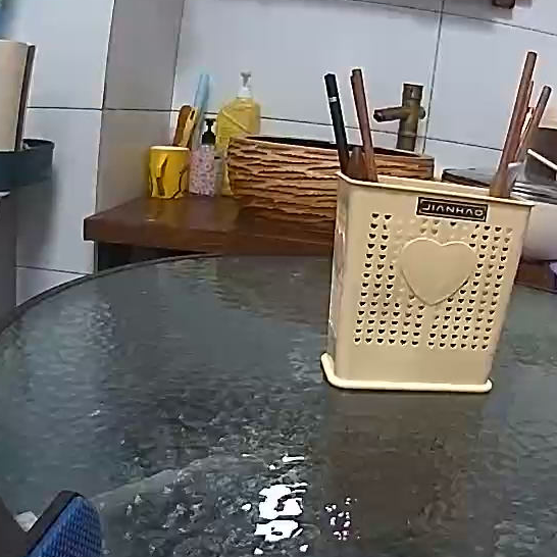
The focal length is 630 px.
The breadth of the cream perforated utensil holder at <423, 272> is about 13.7 centimetres.
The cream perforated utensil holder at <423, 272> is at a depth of 45.2 centimetres.
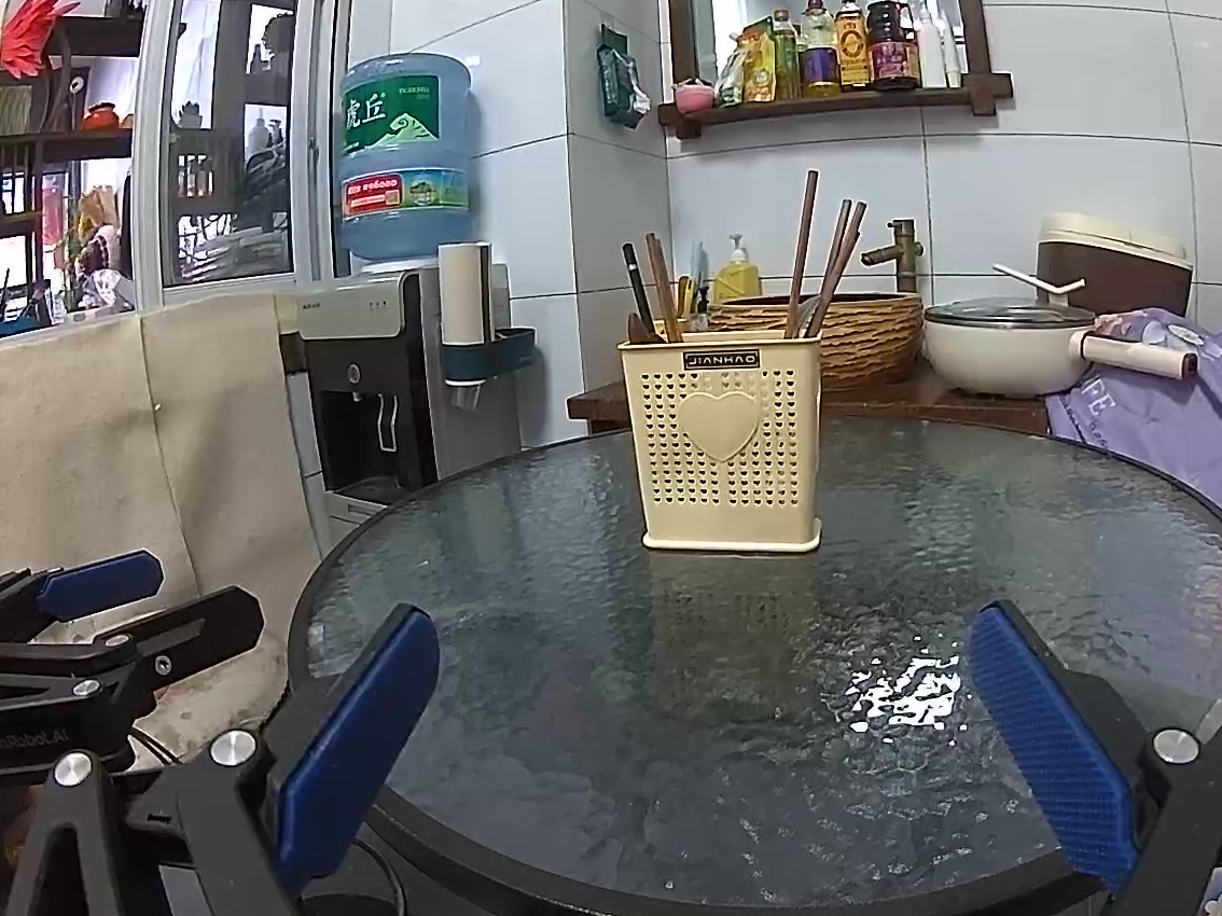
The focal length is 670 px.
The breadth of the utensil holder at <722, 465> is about 13.2 centimetres.
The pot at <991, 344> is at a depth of 88.2 centimetres.
